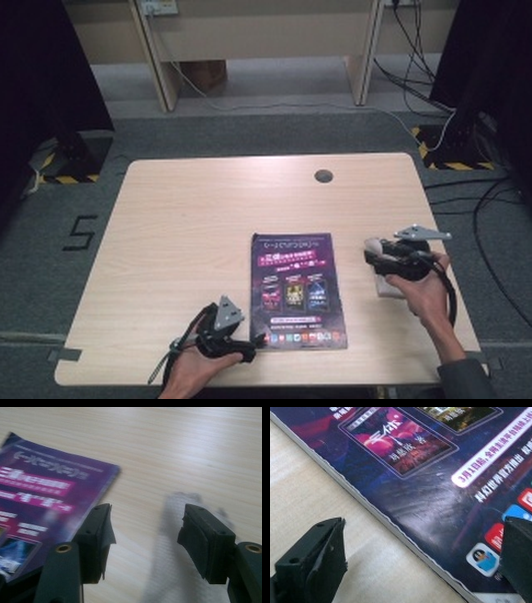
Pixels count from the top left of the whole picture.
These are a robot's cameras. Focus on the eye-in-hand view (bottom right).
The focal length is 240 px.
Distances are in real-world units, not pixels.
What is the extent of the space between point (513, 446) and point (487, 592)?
9.0 cm

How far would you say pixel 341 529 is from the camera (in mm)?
89

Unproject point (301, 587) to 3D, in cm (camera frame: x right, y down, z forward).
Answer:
(-2.6, 2.1, 6.0)

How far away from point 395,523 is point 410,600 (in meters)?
0.036

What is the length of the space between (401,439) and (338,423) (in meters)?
0.041

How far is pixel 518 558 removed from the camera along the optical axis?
0.255 feet

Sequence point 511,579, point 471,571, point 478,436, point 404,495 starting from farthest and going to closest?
point 478,436 > point 404,495 > point 471,571 > point 511,579

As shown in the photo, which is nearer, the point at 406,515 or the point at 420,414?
the point at 406,515

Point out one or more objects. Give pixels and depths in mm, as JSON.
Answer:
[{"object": "magazine", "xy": [457, 453], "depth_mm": 140}]

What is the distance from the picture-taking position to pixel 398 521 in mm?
117

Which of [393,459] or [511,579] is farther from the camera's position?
[393,459]

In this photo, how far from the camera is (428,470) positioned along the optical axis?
0.133 m

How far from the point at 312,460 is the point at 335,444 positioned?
0.018 metres

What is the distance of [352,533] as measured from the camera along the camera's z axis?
0.122m

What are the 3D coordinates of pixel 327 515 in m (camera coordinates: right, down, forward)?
(-0.039, 0.006, 0.127)

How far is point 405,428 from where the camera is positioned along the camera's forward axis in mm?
150

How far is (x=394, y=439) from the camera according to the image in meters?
0.145

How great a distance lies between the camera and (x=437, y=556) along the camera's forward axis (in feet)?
0.351
